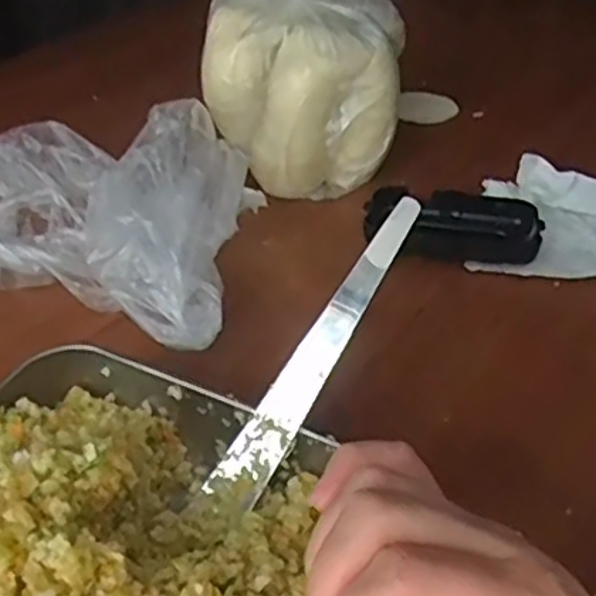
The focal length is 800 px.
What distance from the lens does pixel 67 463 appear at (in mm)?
318

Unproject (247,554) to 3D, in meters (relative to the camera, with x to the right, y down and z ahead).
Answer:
(-0.019, 0.099, 0.312)

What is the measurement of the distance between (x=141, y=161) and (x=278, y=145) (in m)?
0.111

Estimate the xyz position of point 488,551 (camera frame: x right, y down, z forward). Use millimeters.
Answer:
(54, 71, 226)

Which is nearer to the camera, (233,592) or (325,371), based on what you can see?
(233,592)

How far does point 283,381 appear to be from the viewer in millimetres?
361

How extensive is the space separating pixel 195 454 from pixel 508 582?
0.208 meters

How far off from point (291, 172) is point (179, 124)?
0.318 feet

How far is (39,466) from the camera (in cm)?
31.4

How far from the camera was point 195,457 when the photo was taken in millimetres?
392

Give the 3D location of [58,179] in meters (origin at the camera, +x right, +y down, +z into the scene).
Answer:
(-0.152, -0.076, 0.509)

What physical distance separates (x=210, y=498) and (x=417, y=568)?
171 mm

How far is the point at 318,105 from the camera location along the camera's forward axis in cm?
52.1

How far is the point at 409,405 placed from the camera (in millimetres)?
428

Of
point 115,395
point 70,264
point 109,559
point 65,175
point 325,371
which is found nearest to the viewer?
point 109,559

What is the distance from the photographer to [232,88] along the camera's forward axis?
0.549 metres

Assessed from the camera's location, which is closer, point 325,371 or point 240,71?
point 325,371

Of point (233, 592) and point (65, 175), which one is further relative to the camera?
point (65, 175)

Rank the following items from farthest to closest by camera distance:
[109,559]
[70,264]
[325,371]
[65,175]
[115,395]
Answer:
[65,175], [70,264], [115,395], [325,371], [109,559]

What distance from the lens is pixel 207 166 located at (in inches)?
18.22

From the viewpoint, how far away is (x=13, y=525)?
292mm

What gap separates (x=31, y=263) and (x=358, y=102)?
23.3 centimetres

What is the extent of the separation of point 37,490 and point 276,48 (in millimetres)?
332
